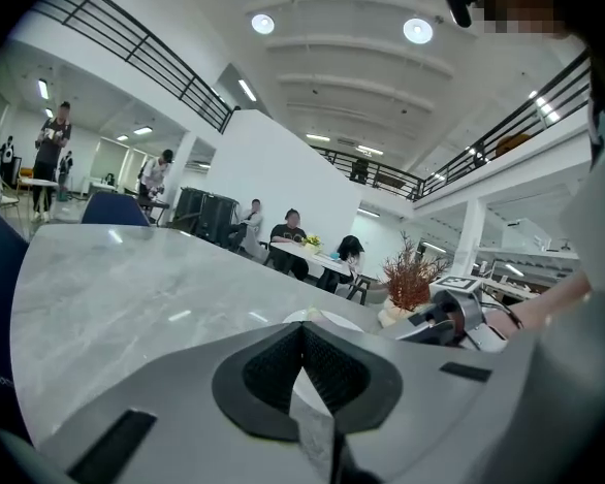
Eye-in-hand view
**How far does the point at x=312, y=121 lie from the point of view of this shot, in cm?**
601.4

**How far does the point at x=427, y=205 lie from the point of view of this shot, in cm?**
326.7

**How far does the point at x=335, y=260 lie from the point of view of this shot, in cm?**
144.2

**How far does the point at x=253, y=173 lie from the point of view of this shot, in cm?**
332.1

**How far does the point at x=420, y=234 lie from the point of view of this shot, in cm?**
493.4

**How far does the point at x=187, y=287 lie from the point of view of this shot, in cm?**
29.0

